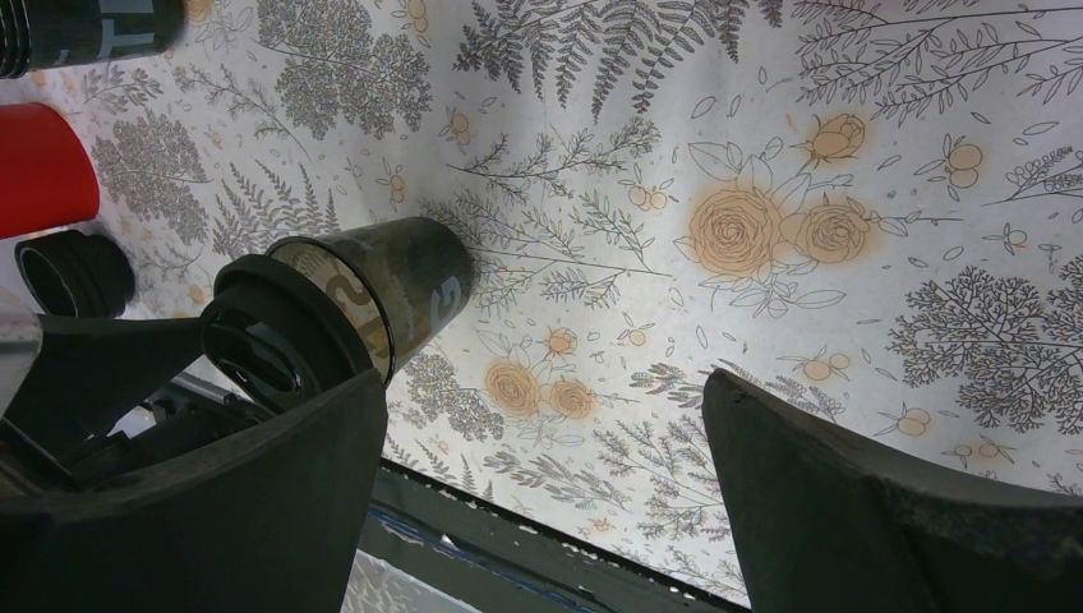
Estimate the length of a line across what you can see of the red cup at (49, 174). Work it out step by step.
True span ≈ 10.2 cm
Edges: (49, 107), (49, 227)
Apparent span = 227 − 107 = 120 px
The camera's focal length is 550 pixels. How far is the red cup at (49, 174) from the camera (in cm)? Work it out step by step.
Distance = focal length × true span ÷ apparent span = 550 × 10.2 ÷ 120 = 46.8 cm
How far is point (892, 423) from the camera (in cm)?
25.7
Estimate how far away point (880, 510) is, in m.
0.07
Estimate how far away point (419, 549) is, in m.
0.48
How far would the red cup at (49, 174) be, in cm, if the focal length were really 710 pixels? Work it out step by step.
Distance = focal length × true span ÷ apparent span = 710 × 10.2 ÷ 120 = 60.3 cm
